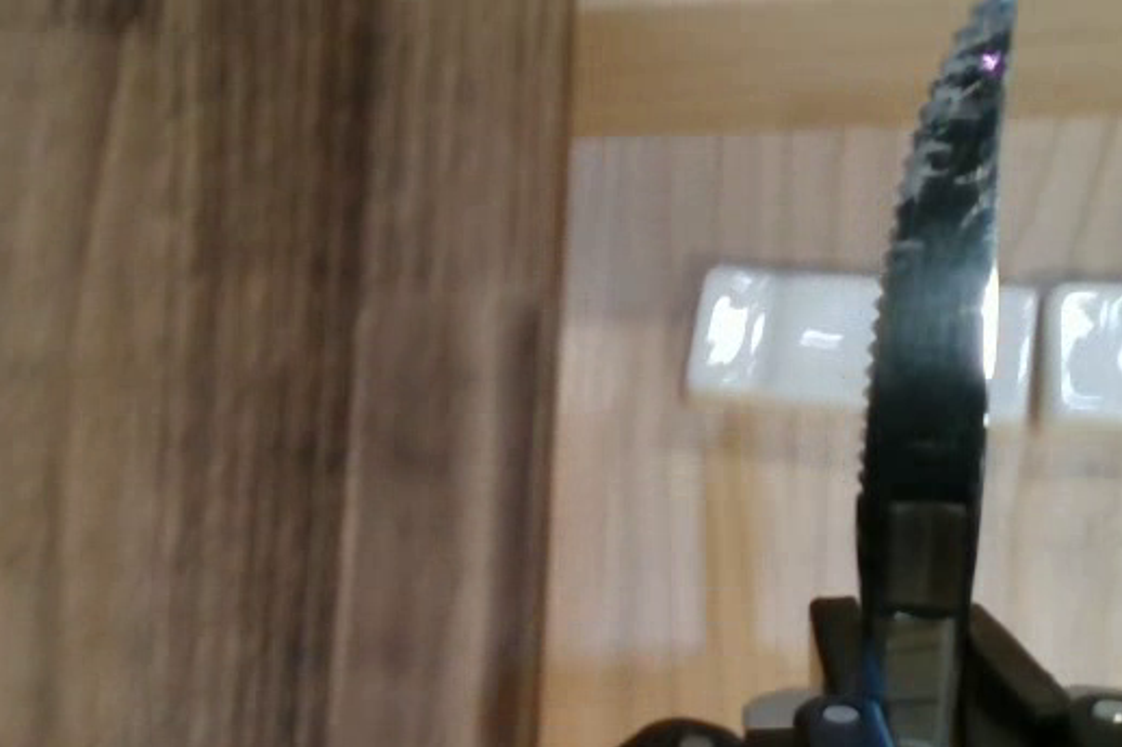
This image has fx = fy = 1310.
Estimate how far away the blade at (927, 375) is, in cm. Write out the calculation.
Actual size: about 1.3 cm
Edges: (871, 371), (985, 381)
Size in pixels = sqrt((985 - 871)^2 + (381 - 371)^2) = 114 px
Distance = focal length * actual size / size in pixels = 1310 * 1.3 / 114 = 14.9 cm
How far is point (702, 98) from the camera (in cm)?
41.1
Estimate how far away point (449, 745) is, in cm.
31.3
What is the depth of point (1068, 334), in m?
0.39
